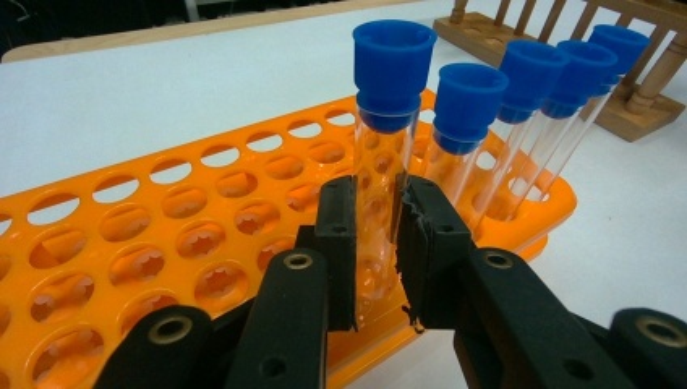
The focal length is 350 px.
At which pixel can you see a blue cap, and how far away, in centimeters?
(388, 122), 7.4 centimeters

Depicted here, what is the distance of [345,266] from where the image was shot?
7.9cm

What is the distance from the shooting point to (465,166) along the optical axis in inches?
3.31

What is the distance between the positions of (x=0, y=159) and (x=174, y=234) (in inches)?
7.59

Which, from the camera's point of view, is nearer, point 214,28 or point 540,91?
point 540,91

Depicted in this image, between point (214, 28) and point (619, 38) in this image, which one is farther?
point (214, 28)

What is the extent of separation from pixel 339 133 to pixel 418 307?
0.117m

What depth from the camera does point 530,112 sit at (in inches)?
3.95

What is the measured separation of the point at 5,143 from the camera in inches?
9.54

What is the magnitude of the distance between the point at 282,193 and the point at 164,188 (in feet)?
0.165

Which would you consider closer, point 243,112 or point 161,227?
point 161,227

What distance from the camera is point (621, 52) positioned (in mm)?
108

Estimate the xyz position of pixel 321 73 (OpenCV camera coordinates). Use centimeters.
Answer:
(-2.1, -11.4, 33.1)

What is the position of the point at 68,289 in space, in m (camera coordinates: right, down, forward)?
(-0.094, 0.032, 0.120)

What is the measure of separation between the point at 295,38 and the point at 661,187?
0.350 metres

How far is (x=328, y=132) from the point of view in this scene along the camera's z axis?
18.3 cm

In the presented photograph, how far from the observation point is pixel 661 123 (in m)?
0.283

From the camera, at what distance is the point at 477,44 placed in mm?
366
